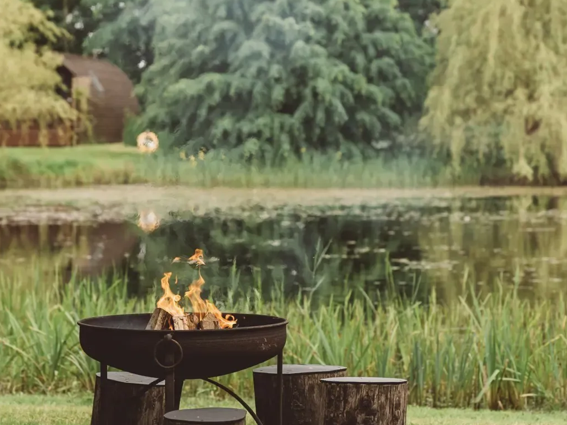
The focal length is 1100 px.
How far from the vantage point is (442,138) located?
21559mm

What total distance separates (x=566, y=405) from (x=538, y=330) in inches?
23.8

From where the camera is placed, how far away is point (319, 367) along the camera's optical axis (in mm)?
5369

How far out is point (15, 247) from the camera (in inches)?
738

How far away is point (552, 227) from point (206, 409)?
15833 mm

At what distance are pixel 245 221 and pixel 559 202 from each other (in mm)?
6156

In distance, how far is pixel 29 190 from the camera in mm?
22925

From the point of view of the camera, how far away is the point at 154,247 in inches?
750

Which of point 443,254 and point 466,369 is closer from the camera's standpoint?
point 466,369

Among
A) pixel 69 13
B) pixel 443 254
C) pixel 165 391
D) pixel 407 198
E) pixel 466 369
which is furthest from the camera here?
pixel 69 13

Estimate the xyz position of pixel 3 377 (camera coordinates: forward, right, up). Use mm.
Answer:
(8101, -2093, -1234)

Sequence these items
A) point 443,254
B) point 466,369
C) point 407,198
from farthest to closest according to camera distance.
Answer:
point 407,198 → point 443,254 → point 466,369

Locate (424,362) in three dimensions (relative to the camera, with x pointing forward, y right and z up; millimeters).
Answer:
(8001, 1016, -1085)

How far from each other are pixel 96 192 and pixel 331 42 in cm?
570

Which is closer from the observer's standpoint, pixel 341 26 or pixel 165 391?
pixel 165 391

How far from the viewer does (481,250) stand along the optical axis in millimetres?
18037

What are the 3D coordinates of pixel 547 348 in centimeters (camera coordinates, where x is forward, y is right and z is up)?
(827, 196, -101)

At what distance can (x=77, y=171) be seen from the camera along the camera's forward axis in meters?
23.2

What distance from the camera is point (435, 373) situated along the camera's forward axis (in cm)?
782

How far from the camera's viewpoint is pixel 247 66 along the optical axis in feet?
72.4

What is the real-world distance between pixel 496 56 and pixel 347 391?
640 inches

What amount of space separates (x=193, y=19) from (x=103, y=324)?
1790cm

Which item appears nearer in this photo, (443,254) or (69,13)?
(443,254)
